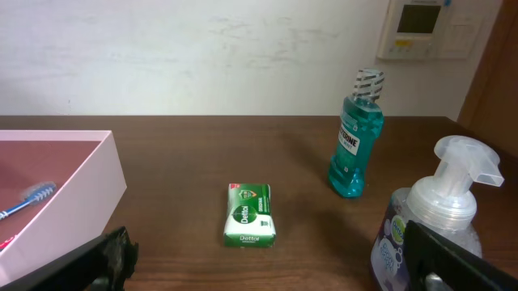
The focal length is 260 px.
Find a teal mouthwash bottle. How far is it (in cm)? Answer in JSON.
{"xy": [362, 115], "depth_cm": 32.8}
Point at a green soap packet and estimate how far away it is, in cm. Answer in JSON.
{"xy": [248, 231], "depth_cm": 28.5}
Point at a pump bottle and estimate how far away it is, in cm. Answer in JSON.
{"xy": [435, 203], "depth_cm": 19.3}
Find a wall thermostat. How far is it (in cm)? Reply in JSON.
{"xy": [416, 20], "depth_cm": 54.9}
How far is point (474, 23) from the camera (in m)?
0.57
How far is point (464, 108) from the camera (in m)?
0.67
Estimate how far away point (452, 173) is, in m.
0.19
